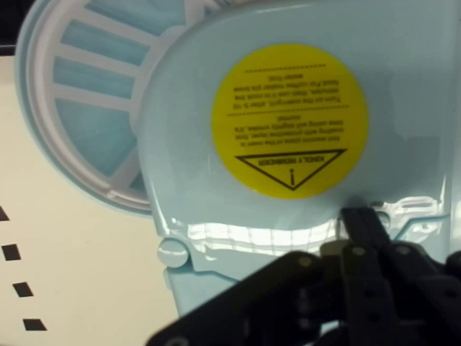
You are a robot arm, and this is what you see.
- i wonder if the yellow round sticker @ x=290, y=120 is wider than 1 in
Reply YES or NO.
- YES
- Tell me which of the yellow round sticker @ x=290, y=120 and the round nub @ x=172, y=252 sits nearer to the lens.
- the yellow round sticker
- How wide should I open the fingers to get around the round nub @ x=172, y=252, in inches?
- around 0.6 in
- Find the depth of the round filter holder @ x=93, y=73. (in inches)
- around 7.5 in
